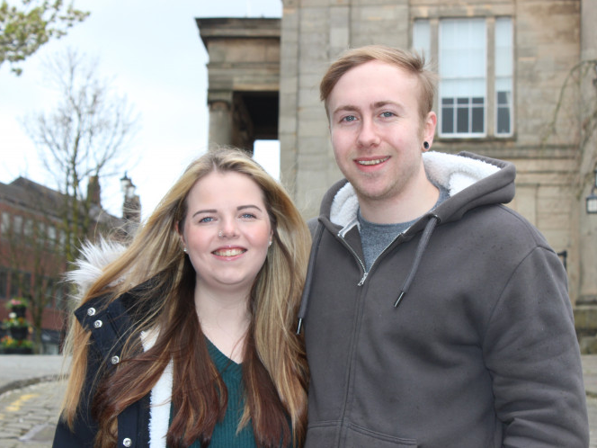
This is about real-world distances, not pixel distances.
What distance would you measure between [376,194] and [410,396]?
29.7 inches

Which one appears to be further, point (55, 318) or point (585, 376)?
point (585, 376)

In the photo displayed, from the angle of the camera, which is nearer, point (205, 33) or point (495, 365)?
point (495, 365)

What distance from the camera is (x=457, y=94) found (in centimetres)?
2232

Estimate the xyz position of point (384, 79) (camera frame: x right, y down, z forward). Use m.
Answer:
(0.32, -0.54, 3.08)

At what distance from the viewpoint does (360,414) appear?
9.63ft

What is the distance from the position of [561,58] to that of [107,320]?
20.8 metres

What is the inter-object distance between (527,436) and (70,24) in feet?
34.4

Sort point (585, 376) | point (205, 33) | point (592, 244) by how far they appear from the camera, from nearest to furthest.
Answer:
point (585, 376) → point (592, 244) → point (205, 33)

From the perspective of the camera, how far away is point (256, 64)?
24.6 meters

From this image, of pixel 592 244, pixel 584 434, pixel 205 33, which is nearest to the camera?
pixel 584 434

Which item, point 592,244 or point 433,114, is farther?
point 592,244

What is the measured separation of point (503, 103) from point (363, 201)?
2006cm

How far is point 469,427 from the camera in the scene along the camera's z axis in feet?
9.37

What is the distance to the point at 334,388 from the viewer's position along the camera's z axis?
306cm

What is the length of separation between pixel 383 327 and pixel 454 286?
298 mm

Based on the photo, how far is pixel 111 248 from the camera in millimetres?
3801

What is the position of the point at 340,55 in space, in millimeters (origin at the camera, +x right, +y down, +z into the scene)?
(166, -668, 3232)

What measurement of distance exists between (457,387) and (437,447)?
0.72ft

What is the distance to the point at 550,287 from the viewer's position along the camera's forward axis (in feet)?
8.95

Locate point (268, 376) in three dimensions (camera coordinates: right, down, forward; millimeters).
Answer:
(-124, 626, 3354)

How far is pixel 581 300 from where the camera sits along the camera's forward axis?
2039 centimetres

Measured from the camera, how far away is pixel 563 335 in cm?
271
